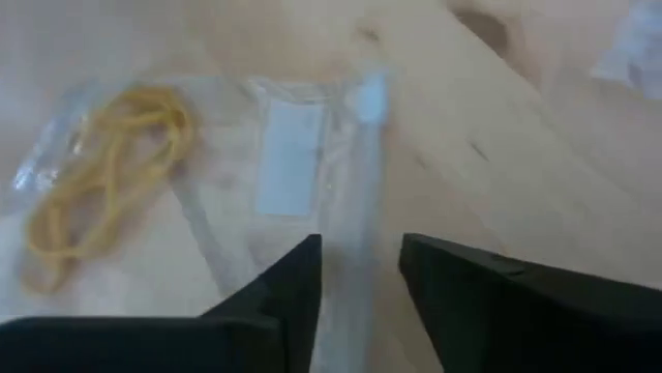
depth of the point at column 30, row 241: 15cm
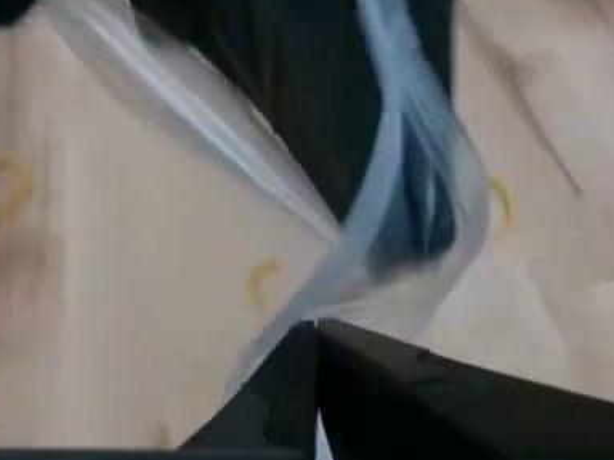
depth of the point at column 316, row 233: 27cm
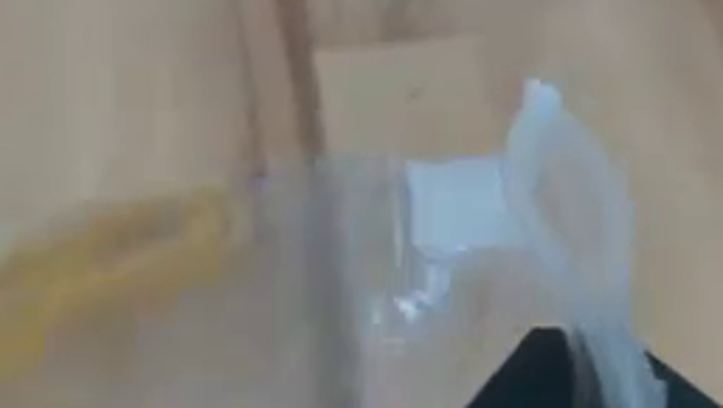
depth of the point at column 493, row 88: 25cm
